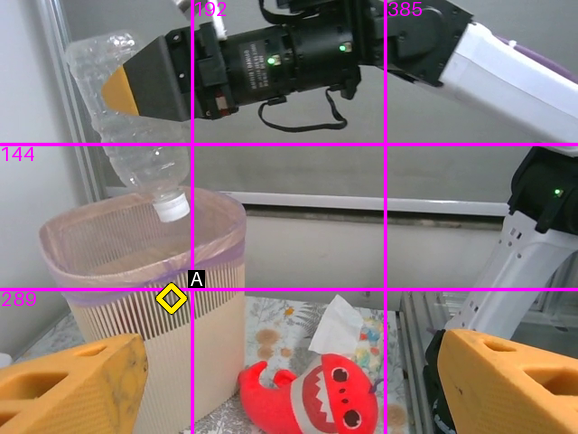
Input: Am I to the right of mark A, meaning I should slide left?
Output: yes
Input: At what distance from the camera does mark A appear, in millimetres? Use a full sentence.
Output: The estimated depth of mark A from the camera is 419 millimeters.
